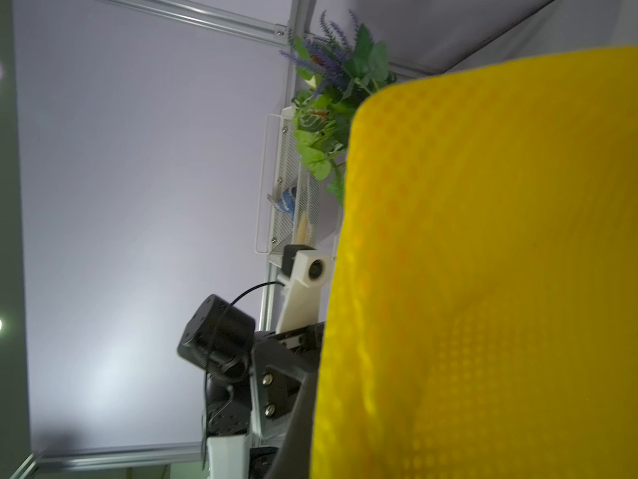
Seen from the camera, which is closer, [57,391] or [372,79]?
[372,79]

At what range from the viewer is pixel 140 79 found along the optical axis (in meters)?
0.59

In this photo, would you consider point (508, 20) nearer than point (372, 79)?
No

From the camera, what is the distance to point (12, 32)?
1.774ft

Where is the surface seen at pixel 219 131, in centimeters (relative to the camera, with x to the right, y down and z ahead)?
(-23.7, -23.9, 63.8)

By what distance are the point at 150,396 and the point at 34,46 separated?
31.31 inches

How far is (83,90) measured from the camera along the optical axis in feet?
1.90

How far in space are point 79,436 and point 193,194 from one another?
671 mm

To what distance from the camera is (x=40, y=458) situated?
706 mm

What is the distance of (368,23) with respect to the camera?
1.741 ft

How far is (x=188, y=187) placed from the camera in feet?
2.13

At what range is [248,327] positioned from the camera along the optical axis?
1.048ft

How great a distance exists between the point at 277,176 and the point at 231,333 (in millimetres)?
431

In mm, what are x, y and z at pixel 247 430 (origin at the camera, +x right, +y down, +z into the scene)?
(-91, 226, 347)

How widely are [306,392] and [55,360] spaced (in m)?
0.91

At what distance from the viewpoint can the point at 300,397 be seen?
0.260 ft

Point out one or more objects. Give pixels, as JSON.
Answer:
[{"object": "bag", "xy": [527, 270]}]
